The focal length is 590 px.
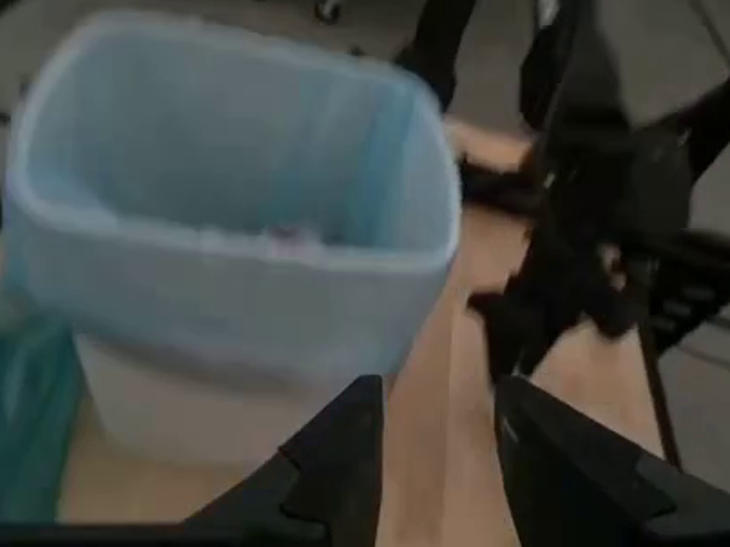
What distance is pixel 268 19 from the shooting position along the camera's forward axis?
2.53 meters

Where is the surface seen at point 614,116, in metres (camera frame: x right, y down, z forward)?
(0.197, -0.123, 0.456)

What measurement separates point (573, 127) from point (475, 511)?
337 millimetres

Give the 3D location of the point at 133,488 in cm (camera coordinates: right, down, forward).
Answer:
(-18.2, 16.9, 46.1)

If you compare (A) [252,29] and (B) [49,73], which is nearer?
(B) [49,73]

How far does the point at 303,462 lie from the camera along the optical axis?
0.07 m

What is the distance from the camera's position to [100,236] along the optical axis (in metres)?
0.25

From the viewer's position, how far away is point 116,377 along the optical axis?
386mm

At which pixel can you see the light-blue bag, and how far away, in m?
[225, 131], 0.412 m

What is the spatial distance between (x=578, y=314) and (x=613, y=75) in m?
0.19

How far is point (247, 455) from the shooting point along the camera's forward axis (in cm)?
48.4

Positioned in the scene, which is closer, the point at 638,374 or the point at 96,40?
the point at 96,40

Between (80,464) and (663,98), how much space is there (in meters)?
3.23

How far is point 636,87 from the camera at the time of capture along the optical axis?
2952 mm

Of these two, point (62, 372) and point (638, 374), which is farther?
point (638, 374)

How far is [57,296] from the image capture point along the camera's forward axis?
283 mm

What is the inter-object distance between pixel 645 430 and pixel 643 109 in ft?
8.68

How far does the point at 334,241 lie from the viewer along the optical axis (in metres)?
0.47
